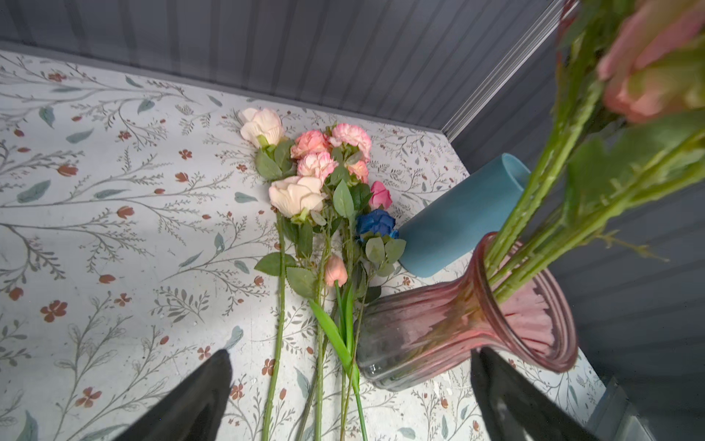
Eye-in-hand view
To tow the loose flowers at (317, 182) farther from the blue cylinder at (457, 221), which way should the robot drag it, left or right? Answer in JSON.
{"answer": "left"}
If the blue cylinder at (457, 221) and the loose flowers at (317, 182) traded places, would the blue cylinder at (457, 221) then be on the right or left of the loose flowers at (317, 182) in the photo? Answer in JSON.
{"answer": "left"}
